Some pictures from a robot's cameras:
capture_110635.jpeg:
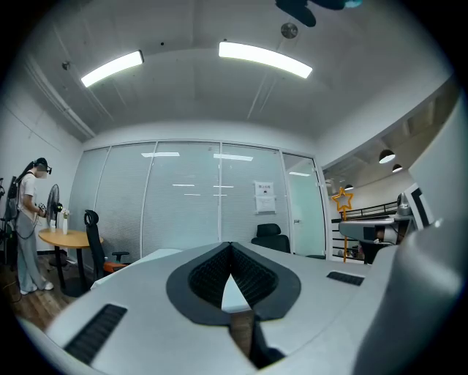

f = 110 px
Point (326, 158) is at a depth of 2.04 m.
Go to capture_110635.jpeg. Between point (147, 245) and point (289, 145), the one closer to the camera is point (147, 245).
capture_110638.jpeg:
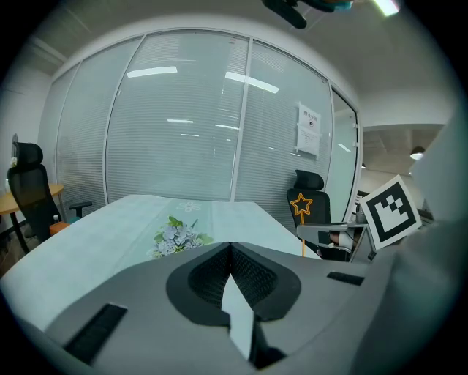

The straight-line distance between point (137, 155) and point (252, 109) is 0.97 m.
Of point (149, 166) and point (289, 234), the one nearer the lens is point (289, 234).
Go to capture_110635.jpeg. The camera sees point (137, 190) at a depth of 1.41 m.
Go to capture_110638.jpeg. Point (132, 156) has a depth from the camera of 0.66 m.
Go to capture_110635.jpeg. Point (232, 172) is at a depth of 1.74 m.
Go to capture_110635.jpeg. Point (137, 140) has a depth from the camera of 1.58 m.
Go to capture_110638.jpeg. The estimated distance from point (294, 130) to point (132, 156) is 1.40 m.
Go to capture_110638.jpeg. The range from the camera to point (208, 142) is 0.76 m.
